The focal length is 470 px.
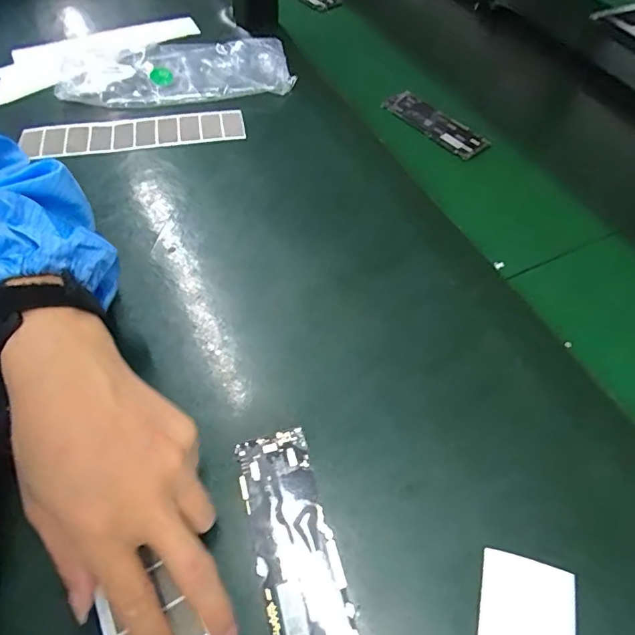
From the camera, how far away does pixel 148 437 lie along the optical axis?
224mm

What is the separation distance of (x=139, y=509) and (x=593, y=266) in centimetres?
38.5

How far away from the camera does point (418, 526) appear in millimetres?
268

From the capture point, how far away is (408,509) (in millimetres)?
273

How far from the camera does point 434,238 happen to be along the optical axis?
40.2 cm

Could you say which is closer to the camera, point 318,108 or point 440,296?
point 440,296

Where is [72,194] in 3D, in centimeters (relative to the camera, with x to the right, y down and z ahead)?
(-16.5, -8.3, 31.4)

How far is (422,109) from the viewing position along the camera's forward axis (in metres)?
0.511

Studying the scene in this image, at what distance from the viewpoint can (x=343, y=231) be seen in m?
0.410

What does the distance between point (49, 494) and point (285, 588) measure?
5.11 inches

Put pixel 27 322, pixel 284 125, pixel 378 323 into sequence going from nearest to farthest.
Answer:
pixel 27 322, pixel 378 323, pixel 284 125

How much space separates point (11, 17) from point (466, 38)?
0.653m

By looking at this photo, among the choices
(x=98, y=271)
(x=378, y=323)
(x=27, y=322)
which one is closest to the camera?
(x=27, y=322)

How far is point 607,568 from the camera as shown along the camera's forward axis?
0.258 meters

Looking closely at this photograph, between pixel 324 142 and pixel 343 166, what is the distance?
0.045 m

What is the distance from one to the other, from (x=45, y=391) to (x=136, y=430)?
46 mm

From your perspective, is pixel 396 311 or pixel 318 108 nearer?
pixel 396 311

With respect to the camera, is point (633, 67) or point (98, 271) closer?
point (98, 271)

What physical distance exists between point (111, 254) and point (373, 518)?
225 mm

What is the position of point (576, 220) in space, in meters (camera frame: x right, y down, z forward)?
(0.231, -0.087, 0.415)

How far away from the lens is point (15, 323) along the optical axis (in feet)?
0.760

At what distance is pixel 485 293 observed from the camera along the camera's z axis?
0.367 m

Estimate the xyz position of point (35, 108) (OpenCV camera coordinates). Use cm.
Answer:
(-29.2, -21.6, 48.2)
